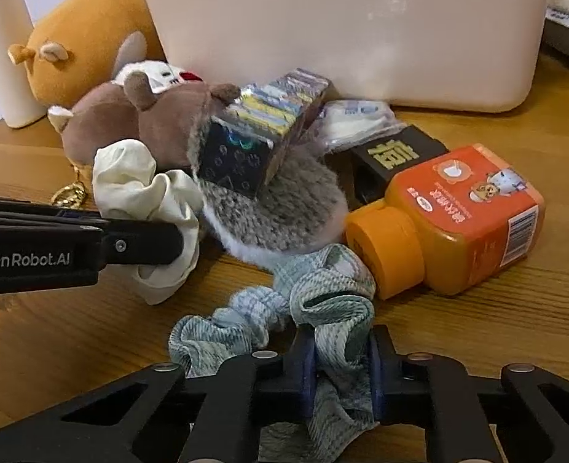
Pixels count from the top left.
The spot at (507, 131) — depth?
Maybe 27.1cm.
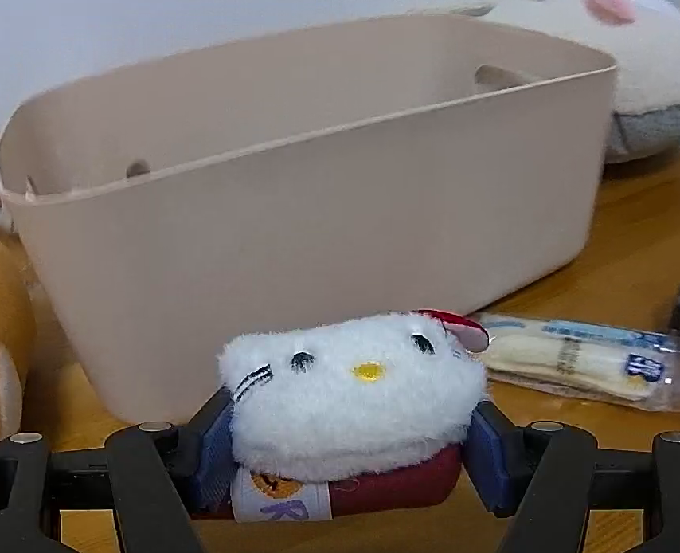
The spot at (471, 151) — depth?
Maybe 22.7cm.
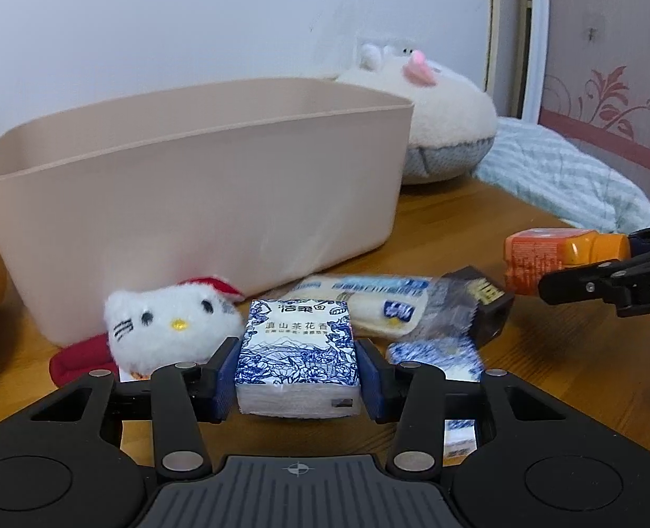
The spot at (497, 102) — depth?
Maybe 84.2cm.
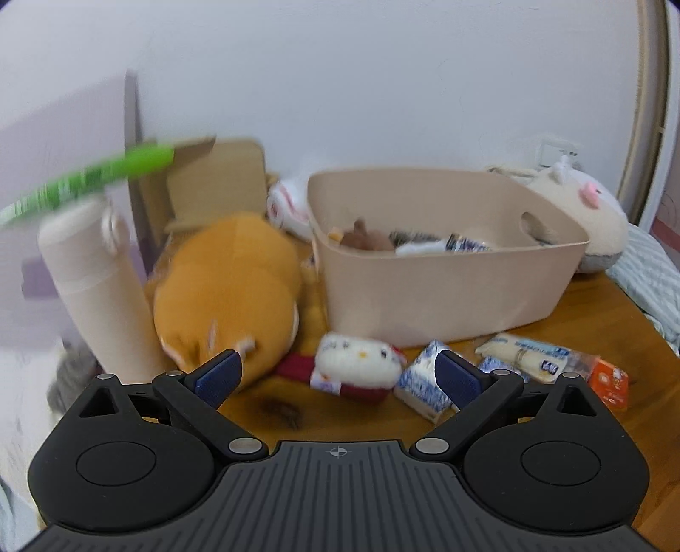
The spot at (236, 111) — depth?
Maybe 45.9cm.
